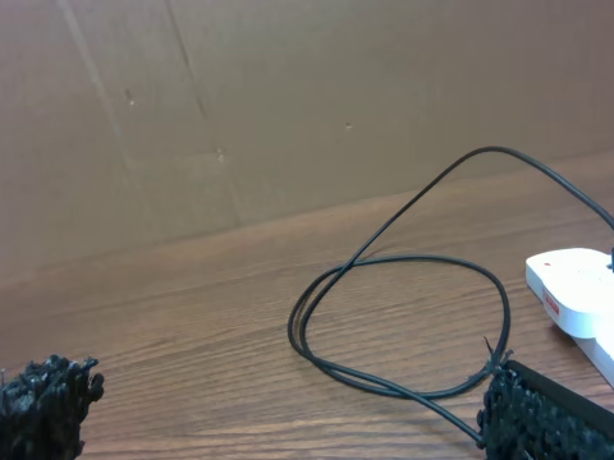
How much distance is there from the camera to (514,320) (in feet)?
1.124

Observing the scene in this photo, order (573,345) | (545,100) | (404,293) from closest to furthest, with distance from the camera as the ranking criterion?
(573,345) < (404,293) < (545,100)

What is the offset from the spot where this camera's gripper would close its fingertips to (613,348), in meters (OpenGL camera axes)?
(0.198, -0.041, -0.174)

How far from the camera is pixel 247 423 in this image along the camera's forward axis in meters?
0.314

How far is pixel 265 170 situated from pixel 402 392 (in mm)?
405

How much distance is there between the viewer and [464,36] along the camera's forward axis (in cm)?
53.4

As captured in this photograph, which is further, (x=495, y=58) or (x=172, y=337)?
(x=495, y=58)

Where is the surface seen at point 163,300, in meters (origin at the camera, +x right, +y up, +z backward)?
(-0.179, -0.088, -0.508)

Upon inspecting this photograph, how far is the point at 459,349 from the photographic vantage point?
32.9 cm

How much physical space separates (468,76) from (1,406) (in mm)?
603

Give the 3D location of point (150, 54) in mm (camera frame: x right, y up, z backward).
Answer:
(-215, 241, -557)

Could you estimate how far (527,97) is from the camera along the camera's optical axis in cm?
56.4

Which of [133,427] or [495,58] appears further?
[495,58]

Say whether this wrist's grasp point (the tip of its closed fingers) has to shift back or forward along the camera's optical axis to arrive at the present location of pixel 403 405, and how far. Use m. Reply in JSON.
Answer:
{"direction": "forward", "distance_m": 0.201}

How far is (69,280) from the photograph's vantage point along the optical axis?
0.637 m

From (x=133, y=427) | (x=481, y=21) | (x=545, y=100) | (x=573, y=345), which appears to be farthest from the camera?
(x=545, y=100)

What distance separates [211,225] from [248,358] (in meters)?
0.329

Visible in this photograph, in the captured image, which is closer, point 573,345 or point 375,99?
point 573,345

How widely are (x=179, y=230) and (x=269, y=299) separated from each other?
0.284 metres

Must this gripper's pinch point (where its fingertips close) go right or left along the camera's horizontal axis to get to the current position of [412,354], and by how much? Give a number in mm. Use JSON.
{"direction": "right", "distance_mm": 88}

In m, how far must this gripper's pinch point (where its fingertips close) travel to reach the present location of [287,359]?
0.283

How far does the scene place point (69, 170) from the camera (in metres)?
0.634

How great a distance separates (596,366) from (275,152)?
455 mm

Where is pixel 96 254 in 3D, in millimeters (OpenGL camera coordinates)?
(-363, -43, -699)

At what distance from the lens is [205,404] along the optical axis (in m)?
0.341

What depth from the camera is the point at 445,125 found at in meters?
0.584
